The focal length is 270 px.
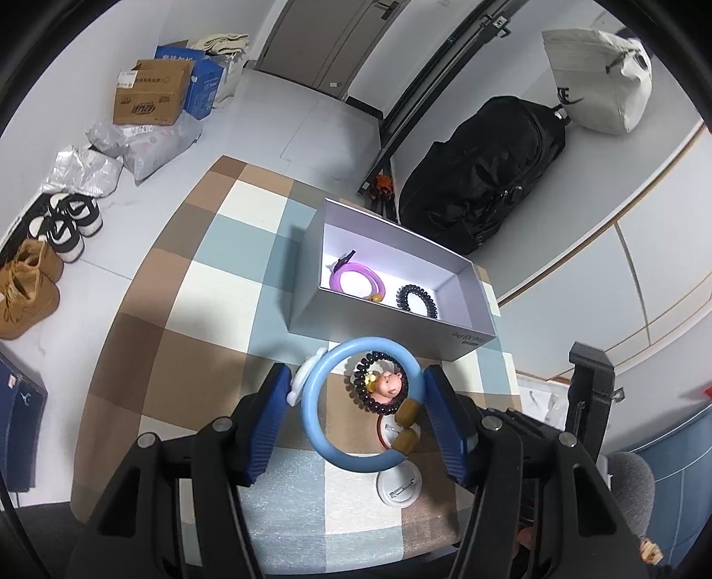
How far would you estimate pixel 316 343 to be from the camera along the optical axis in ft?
0.716

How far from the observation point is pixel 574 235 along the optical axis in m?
0.372

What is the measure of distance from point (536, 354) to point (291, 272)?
879 mm

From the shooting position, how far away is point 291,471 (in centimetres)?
15.4

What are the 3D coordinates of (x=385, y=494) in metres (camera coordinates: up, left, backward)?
(-0.145, -0.023, -0.172)

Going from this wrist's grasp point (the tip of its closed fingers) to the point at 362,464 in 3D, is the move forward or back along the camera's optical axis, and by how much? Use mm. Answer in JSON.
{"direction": "back", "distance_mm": 34}

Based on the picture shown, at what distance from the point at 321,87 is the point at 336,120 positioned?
2.206 ft

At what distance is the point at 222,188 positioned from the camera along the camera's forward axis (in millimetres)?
248

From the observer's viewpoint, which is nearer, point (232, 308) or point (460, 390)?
point (232, 308)

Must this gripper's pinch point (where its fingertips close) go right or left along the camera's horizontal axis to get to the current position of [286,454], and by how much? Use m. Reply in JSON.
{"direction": "left", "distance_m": 0.046}

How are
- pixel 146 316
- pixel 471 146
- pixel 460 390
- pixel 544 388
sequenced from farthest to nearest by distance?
pixel 544 388 > pixel 471 146 > pixel 460 390 > pixel 146 316

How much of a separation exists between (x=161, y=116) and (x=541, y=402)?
2035 mm

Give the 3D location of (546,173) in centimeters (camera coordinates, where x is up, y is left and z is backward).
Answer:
(28.6, -42.0, -44.2)

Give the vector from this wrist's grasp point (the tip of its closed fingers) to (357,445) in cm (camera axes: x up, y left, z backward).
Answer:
(-7.2, -0.2, -5.7)

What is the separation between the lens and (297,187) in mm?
311

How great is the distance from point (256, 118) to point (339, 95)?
1176 millimetres

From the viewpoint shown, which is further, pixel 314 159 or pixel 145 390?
pixel 314 159

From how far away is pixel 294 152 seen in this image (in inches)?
44.32

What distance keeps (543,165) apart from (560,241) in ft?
0.518

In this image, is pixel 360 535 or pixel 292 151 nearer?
pixel 360 535

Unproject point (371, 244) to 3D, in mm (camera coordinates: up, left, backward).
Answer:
(58, -16, -265)

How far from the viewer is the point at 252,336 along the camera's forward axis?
193 millimetres

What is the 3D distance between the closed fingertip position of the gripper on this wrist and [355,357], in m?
0.099

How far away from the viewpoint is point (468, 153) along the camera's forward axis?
480 mm

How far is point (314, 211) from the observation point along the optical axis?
303 millimetres

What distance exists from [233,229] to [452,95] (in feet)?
4.036

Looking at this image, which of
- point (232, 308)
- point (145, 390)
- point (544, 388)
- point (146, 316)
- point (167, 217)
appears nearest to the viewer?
point (145, 390)
